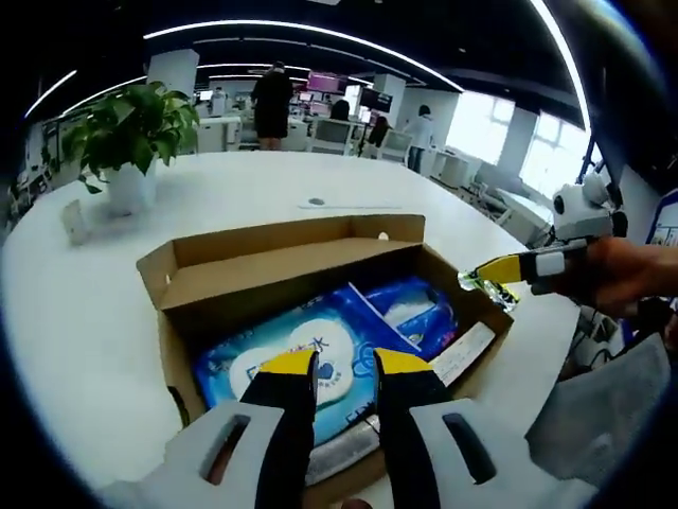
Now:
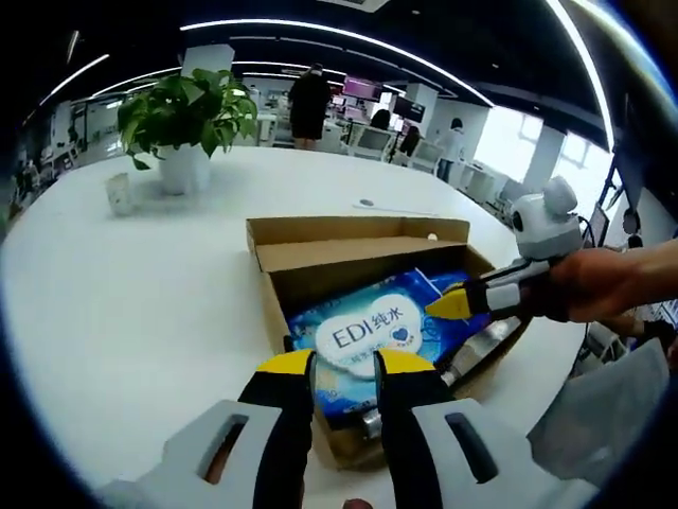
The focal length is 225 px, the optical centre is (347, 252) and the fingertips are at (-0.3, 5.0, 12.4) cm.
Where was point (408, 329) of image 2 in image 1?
[334, 364]
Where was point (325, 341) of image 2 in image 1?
[239, 380]
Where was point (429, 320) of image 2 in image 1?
[368, 349]
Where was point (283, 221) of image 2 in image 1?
[211, 237]
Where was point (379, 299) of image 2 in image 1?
[302, 326]
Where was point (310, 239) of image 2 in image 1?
[242, 253]
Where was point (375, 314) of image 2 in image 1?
[294, 346]
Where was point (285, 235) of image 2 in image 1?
[213, 253]
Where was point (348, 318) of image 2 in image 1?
[264, 351]
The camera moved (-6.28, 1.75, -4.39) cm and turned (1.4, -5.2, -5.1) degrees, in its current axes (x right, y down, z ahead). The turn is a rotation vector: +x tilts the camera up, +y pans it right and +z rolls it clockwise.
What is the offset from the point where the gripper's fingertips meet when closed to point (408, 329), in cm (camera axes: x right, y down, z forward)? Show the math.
Same point in image 1: (334, 364)
Lens distortion: too large to triangulate
Estimated depth ≈ 20.6 cm
Right of the camera ≈ 6.0 cm
Down from the camera ≈ 7.6 cm
Offset = (right, down, depth) - fingertips = (6.0, 7.6, 20.6) - (-0.3, 5.0, 12.4) = (6.3, 2.6, 8.2) cm
Would the fingertips close on that exact spot? no
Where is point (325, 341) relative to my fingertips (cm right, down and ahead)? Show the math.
Same point in image 1: (239, 380)
Lens distortion: too large to triangulate
Estimated depth ≈ 19.1 cm
Right of the camera ≈ -1.9 cm
Down from the camera ≈ 8.1 cm
Offset = (right, down, depth) - fingertips = (-1.9, 8.1, 19.1) - (-0.3, 5.0, 12.4) = (-1.6, 3.1, 6.7) cm
Would the fingertips close on that exact spot? no
